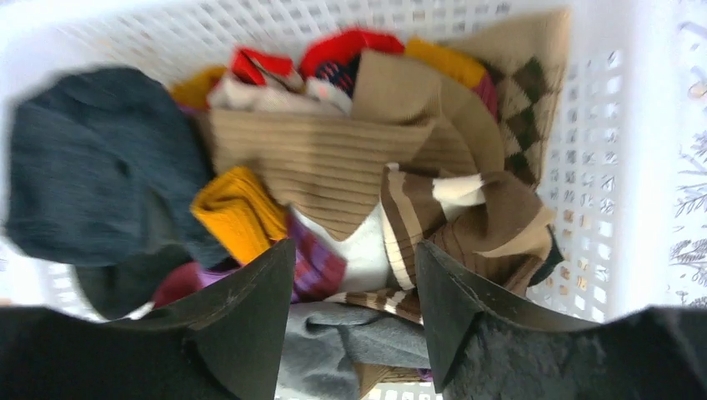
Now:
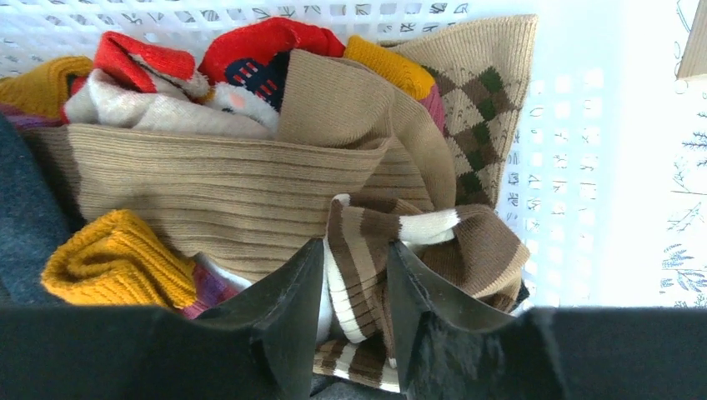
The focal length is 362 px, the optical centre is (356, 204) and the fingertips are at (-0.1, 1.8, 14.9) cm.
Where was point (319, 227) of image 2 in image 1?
[377, 187]
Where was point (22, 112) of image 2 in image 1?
[185, 103]
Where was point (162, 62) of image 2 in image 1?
[271, 65]
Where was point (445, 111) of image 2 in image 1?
[498, 98]
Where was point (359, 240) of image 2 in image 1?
[404, 199]
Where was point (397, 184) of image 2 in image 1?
[447, 158]
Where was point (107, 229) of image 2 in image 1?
[230, 179]
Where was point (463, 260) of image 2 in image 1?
[488, 217]
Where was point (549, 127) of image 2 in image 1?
[580, 106]
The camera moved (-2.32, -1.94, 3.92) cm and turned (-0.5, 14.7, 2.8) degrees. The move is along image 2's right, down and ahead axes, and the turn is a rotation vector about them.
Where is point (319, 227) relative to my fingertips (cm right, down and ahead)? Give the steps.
In image 1: (377, 187)
Lens distortion: small
Corrected for the turn = (377, 187) rotated by (0.5, -14.7, -2.8) degrees = (282, 185)
Shift in y = 185 - 227 = -42 px
Pixels from centre = 185 - 204 = -19 px
Depth = (focal length · move down - pixels from centre · move ahead) / shift = (362 · (-1.94) - (-19) · 3.92) / (-42) = (-702.28 - (-74.48)) / (-42) = -627.8 / (-42) = 14.9 cm
Right of the camera = (x - centre x) · depth / focal length = (319 - 356) · 14.9 / 362 = -1.5 cm
Down from the camera = (y - centre y) · depth / focal length = (227 - 204) · 14.9 / 362 = 0.9 cm
Offset = (right, down, depth) - fingertips = (-1.5, 0.9, 14.9) - (-0.1, 1.8, 14.9) = (-1.4, -0.9, 0.0) cm
Between the fingers? maybe
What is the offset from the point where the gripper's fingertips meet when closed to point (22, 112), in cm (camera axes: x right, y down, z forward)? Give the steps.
In image 1: (185, 103)
Lens distortion: small, but the parallax is too slight for a reliable depth
Depth ≈ 16.6 cm
Right of the camera ≈ -15.6 cm
Down from the camera ≈ -4.3 cm
Offset = (right, down, depth) - fingertips = (-15.6, -4.3, 16.6) - (-0.1, 1.8, 14.9) = (-15.5, -6.1, 1.7) cm
Between the fingers? no
